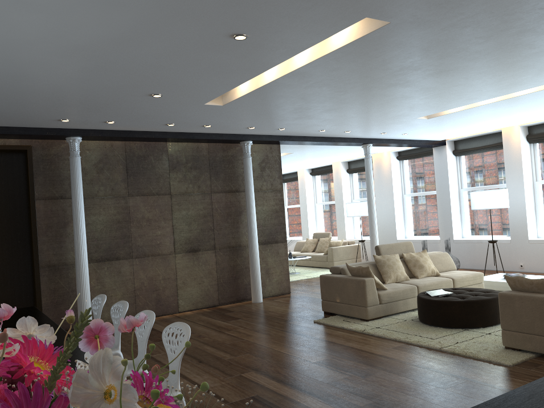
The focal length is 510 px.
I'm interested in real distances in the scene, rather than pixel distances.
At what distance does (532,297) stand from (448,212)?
7302mm

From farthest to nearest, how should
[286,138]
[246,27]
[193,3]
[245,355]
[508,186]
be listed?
[508,186] > [286,138] > [245,355] > [246,27] > [193,3]

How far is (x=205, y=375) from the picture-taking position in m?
4.99

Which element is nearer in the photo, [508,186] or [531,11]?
[531,11]

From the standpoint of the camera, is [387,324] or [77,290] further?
[77,290]

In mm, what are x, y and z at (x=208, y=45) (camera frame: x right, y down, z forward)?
(-541, -1342, 4298)

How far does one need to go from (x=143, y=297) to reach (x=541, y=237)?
7939 mm

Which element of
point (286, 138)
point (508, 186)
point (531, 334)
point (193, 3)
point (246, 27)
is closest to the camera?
point (193, 3)

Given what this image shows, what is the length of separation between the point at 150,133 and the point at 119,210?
1.32 metres

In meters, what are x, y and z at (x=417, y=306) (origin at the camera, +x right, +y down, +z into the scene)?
(2.09, 1.47, 7.23)

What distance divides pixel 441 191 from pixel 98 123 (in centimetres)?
813

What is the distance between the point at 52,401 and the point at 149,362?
5400mm

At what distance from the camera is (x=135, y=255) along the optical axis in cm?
820

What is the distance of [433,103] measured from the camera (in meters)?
7.41

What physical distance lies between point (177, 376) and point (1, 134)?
5.16 meters

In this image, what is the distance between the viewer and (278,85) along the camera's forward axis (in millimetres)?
5745

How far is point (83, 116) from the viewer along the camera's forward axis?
6.65 metres

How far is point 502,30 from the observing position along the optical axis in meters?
4.41

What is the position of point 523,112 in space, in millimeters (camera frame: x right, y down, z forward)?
(4340, -1580, 8675)

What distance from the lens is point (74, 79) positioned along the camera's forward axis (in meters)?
5.00

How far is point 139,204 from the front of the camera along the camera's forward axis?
8.29m

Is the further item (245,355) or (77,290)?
(77,290)

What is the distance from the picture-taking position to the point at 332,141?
9977mm
